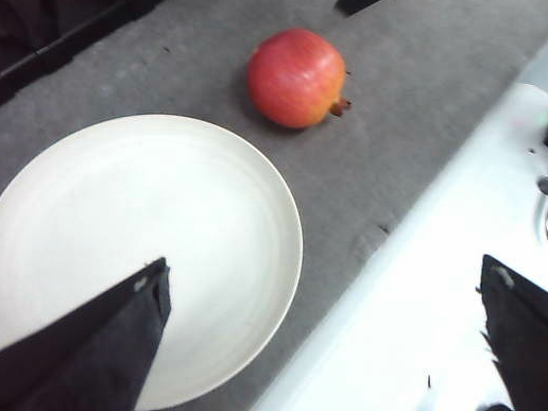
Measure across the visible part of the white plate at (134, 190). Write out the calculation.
Actual size ≈ 20.1 cm
Edges: (3, 192), (285, 313)
Size in pixels = √((285 - 3)² + (313 - 192)²) = 307 px
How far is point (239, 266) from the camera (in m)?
0.35
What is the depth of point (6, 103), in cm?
37.6
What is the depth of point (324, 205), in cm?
39.0
